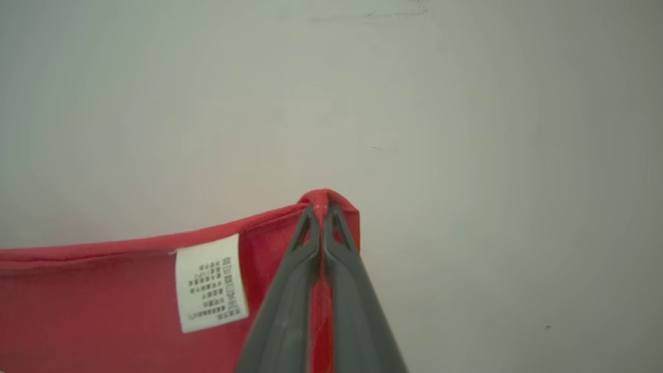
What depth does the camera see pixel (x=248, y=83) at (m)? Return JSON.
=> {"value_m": 0.284}
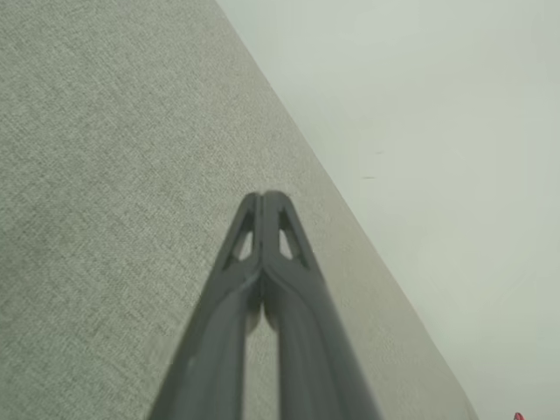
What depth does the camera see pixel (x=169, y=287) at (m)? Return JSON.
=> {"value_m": 0.199}
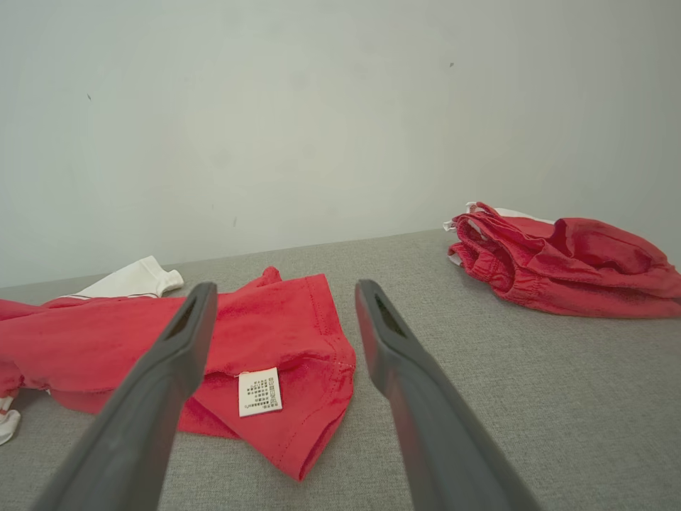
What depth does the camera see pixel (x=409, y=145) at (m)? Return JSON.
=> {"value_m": 0.594}
